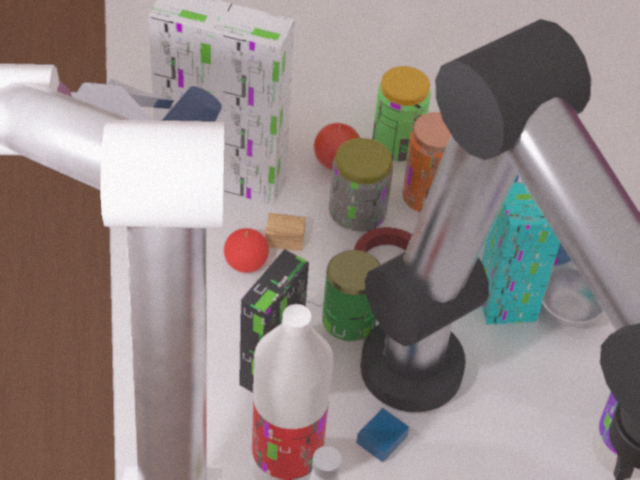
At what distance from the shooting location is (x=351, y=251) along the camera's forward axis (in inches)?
70.98

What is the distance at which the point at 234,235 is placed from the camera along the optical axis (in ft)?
6.177

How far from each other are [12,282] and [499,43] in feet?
5.946

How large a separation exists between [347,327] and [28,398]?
1.124 meters

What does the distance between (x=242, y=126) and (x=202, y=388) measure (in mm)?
565

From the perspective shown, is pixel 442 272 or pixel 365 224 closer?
pixel 442 272

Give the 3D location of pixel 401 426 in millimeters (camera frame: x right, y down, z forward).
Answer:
(102, 234, 1737)

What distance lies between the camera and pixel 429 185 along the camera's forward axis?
1.945m

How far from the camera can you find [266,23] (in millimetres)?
1786

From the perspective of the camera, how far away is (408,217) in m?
1.992

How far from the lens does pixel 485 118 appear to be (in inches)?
51.71

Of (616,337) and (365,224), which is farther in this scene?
(365,224)

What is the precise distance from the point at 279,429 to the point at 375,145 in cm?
50.5

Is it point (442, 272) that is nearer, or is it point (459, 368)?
point (442, 272)

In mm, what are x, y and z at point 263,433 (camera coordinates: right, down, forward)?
(-66, 225, 1603)

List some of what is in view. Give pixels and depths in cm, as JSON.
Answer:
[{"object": "bottle", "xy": [290, 398], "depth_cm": 152.5}, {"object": "jar", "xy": [360, 184], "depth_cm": 189.3}]

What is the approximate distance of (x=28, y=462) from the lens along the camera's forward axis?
2646 mm

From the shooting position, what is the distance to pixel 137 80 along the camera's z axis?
2.142 m
